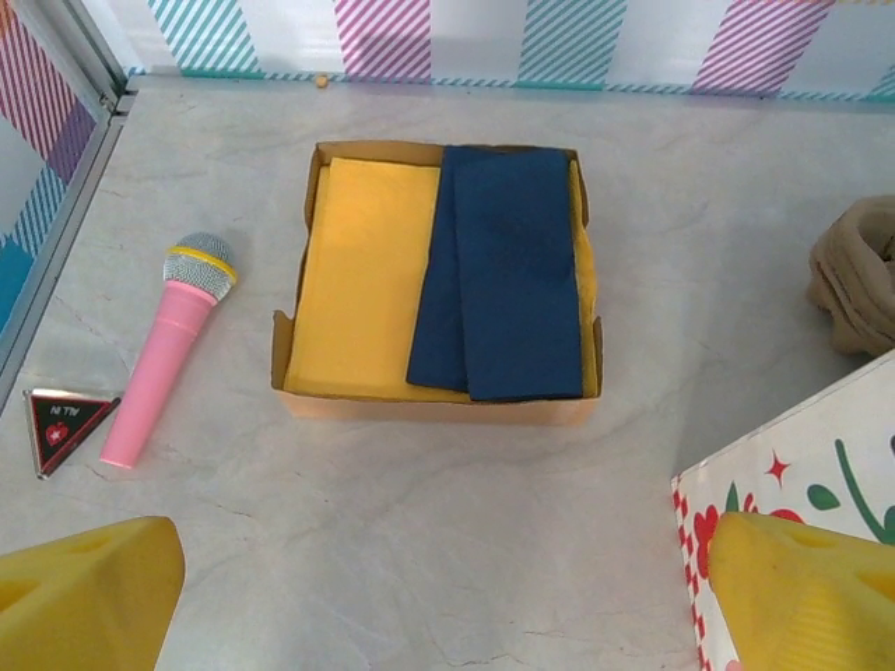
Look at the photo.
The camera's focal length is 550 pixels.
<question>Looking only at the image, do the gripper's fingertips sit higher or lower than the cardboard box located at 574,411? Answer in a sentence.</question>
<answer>In the image, the gripper's fingertips appear lower than the cardboard box located at 574,411.</answer>
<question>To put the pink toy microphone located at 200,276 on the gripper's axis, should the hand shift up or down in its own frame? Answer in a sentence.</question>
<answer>The gripper should go down.</answer>
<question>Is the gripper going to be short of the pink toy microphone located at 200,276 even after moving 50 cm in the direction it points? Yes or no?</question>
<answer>no</answer>
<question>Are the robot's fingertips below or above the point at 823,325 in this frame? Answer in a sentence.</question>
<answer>The robot's fingertips appear below the point at 823,325 in the frame.</answer>
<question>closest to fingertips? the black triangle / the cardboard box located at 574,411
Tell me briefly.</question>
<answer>Looks like the cardboard box.</answer>
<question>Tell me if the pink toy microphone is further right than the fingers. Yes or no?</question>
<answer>no</answer>
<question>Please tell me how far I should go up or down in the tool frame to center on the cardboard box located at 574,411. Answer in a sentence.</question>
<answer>Move the gripper 12.9 cm down.</answer>
